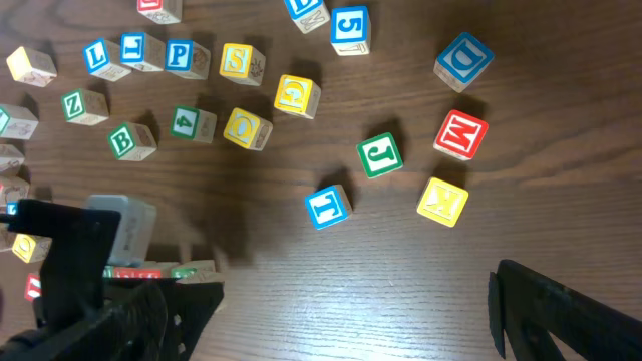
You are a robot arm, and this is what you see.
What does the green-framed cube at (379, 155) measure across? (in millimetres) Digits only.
30

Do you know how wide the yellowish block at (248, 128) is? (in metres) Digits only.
0.039

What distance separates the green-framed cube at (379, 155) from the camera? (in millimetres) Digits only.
264

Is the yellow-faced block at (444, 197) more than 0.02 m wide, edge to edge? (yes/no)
yes

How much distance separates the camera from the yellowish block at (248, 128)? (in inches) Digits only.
11.6

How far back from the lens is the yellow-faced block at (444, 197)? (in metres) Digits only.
0.250

